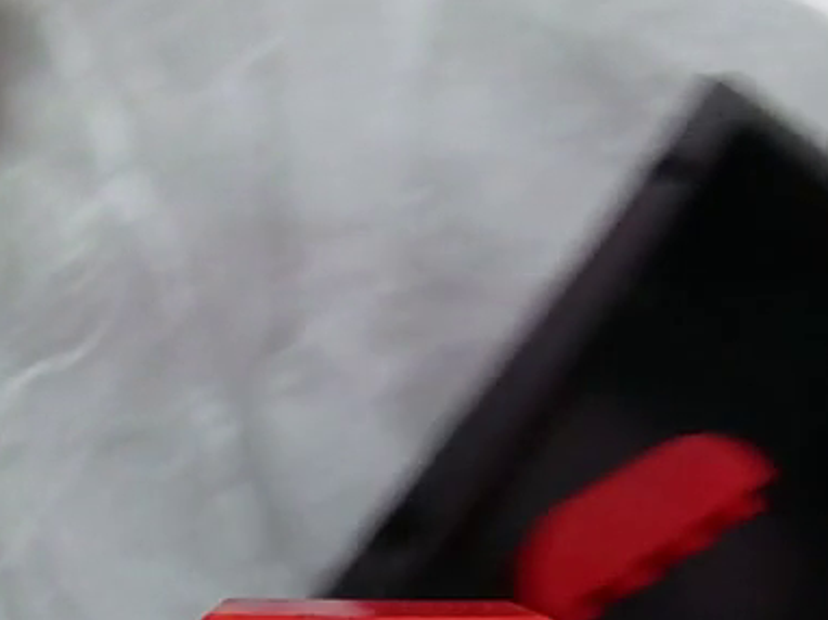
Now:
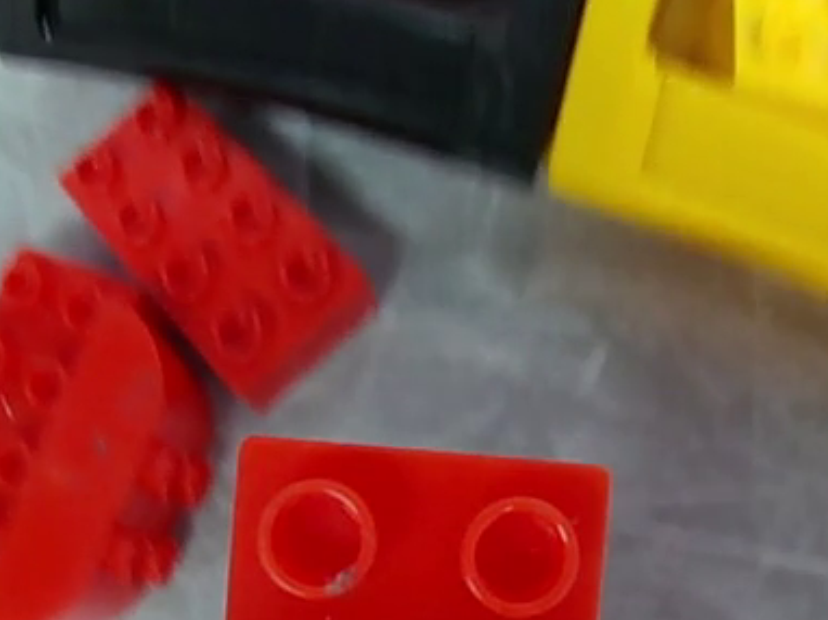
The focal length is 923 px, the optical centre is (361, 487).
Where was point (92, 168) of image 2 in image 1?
out of view
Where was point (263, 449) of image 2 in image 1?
moved
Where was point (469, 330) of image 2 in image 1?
out of view
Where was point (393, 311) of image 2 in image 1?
out of view
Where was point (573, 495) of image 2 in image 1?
moved
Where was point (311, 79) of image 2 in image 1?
out of view
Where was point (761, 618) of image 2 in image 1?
out of view
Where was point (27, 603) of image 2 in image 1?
out of view
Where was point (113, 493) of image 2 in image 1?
out of view
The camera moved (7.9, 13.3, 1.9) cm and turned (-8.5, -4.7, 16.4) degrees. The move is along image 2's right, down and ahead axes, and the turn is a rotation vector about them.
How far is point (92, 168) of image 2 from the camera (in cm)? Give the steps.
Same point in image 1: out of view, so can't triangulate
Estimated depth ≈ 17.1 cm
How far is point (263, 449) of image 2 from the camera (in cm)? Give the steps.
Same point in image 1: it moved, so can't triangulate
Estimated depth ≈ 7.2 cm
